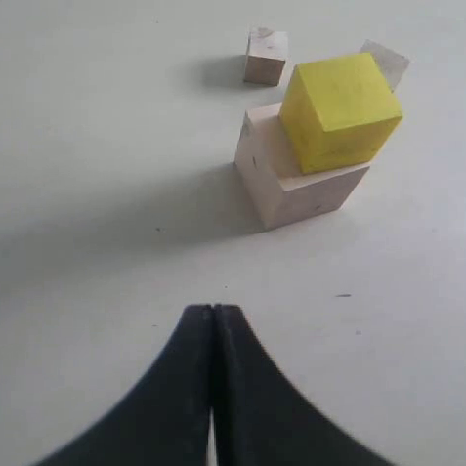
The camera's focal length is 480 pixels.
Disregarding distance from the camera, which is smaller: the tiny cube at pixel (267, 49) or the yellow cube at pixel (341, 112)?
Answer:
the tiny cube
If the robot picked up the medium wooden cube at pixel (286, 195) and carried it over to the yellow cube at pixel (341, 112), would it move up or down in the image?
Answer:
up
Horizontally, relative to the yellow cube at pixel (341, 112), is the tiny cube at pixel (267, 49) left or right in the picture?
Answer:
left
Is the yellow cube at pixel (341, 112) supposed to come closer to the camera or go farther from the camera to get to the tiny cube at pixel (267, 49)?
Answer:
farther
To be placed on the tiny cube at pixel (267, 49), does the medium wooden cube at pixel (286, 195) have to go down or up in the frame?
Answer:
up
